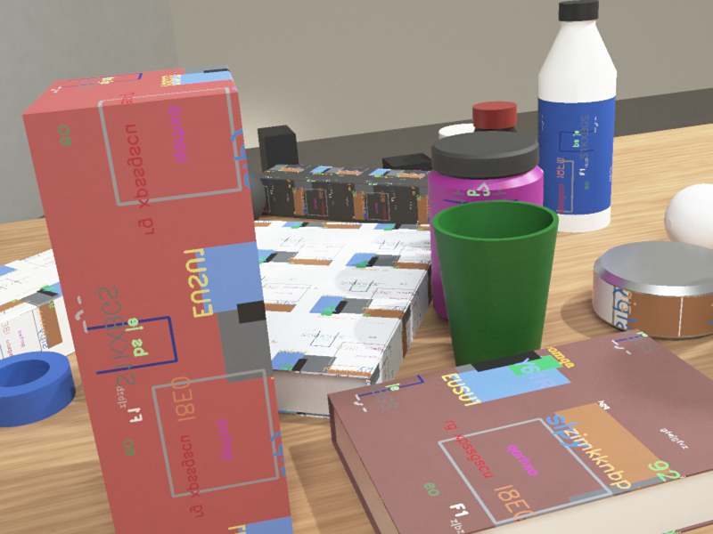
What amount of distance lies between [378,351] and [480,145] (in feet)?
0.47

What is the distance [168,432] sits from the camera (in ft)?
1.06

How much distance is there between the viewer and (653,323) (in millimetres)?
483

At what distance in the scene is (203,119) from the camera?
0.28 meters

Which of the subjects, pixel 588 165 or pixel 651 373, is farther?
pixel 588 165

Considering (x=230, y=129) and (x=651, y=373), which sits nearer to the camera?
(x=230, y=129)

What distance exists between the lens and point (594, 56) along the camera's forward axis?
62.7cm

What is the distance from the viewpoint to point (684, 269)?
498 millimetres

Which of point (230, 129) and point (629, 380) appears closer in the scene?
point (230, 129)

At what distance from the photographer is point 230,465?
1.093 feet

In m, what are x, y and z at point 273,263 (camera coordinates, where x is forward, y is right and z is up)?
(0.578, -0.059, 0.002)

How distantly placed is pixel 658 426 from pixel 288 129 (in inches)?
102.49

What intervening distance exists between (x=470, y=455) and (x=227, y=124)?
171 mm

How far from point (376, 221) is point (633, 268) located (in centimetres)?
27.2

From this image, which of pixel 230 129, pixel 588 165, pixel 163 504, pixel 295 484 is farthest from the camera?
pixel 588 165

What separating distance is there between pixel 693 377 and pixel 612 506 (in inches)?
4.03

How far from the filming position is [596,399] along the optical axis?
0.38 meters

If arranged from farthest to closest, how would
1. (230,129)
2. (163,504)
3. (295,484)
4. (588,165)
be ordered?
(588,165), (295,484), (163,504), (230,129)

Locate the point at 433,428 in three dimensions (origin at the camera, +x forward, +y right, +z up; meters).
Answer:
(0.369, 0.035, -0.073)

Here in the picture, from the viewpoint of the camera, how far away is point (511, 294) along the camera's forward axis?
0.43 meters

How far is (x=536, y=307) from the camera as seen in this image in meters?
0.44

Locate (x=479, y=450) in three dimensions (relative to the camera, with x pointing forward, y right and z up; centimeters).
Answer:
(35.0, 5.3, -7.8)

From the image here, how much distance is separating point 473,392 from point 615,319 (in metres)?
0.15
